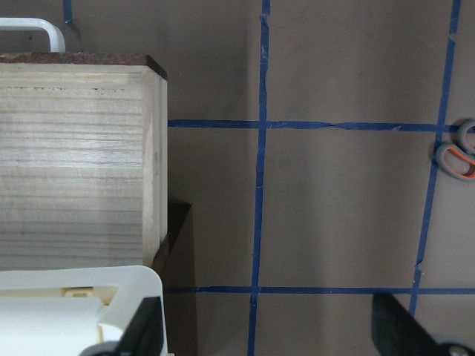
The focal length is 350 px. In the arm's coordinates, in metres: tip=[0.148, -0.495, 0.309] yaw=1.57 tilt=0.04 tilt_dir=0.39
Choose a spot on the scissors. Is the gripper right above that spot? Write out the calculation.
Scissors: at (462, 151)
Where the gripper would land: (244, 185)
Gap right in the picture ≈ 0.298 m
Gap up in the picture ≈ 0.040 m
Picture right, in the arm's axes = (cos(yaw), sin(yaw)) = (cos(1.57), sin(1.57)) = (0.001, 1.000)
Picture up, in the arm's axes = (-sin(yaw), cos(yaw)) = (-1.000, 0.001)
Move = gap right × picture right + gap up × picture up = 0.298 × (0.001, 1.000) + 0.040 × (-1.000, 0.001) = (-0.040, 0.298) m
Goal = tip + move = (0.148, -0.495) + (-0.040, 0.298) = (0.108, -0.197) m
Distance to move = √((-0.040)² + 0.298²) = 0.301 m
Lined up (within 0.02 m)? 0.301 ≥ 0.02, so no
